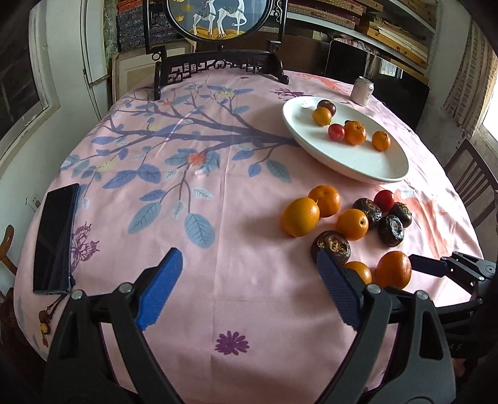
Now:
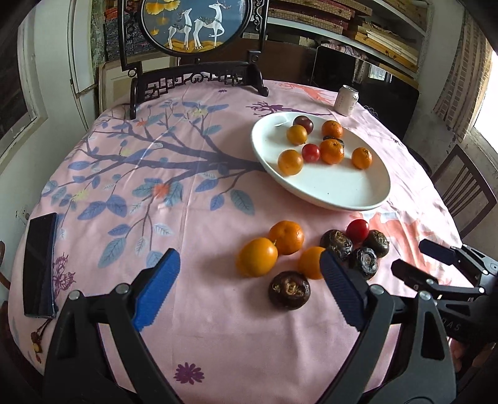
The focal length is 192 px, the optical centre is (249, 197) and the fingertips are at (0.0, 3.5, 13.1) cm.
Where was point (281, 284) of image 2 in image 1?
[325, 242]
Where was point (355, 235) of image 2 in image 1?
[383, 204]
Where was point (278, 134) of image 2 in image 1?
[304, 115]
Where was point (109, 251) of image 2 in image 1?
[141, 216]
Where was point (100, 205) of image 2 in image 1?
[130, 174]
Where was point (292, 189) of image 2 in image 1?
[325, 159]
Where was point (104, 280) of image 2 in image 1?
[134, 246]
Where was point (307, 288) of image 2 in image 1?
[348, 247]
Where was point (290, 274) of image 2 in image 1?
[332, 233]
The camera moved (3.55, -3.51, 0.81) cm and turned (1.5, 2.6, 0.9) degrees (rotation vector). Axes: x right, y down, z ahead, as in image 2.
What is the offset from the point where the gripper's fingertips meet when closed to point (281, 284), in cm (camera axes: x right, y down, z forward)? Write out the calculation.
Match in image 1: (325, 242)
Lens distortion: too large to triangulate
Depth: about 16.3 cm
Right of the camera: about 3.0 cm
Down from the camera: about 8.1 cm
From the fingertips = (right, down, depth) - fingertips = (3.0, 8.1, 16.3) - (0.0, 3.5, 13.1) = (3.0, 4.6, 3.2) cm
Would the fingertips close on that exact spot? no
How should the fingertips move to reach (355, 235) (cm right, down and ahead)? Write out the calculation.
Match in image 1: (383, 204)
Lens distortion: too large to triangulate
Depth: about 20.6 cm
Right of the camera: about 13.1 cm
Down from the camera: about 4.7 cm
From the fingertips = (right, down, depth) - fingertips = (13.1, 4.7, 20.6) - (0.0, 3.5, 13.1) = (13.1, 1.2, 7.5) cm
Would the fingertips close on that exact spot? no
